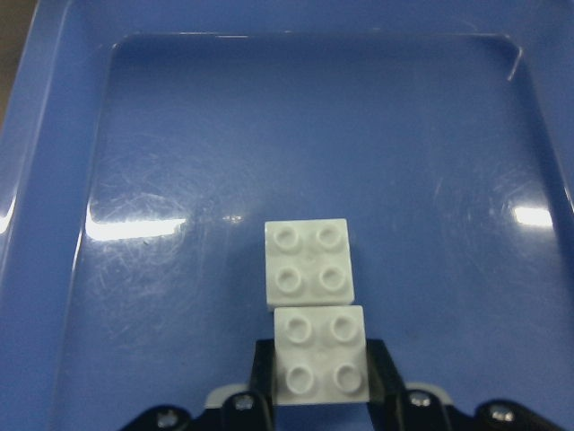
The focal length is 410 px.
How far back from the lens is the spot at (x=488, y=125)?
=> About 203 millimetres.
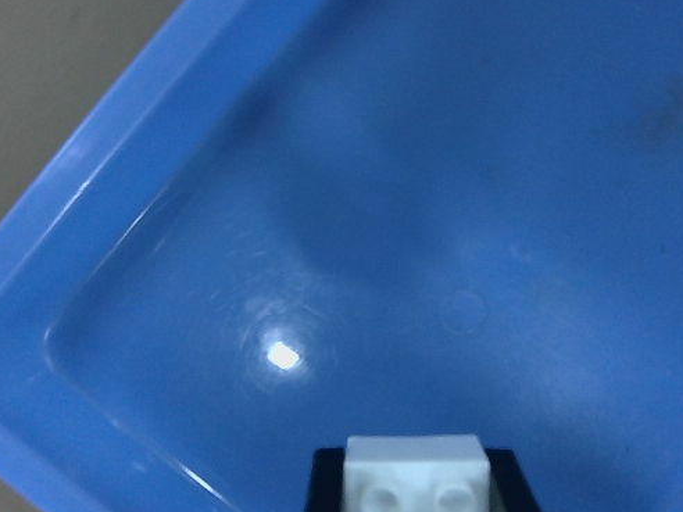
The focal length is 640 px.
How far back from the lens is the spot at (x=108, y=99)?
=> About 190 millimetres.
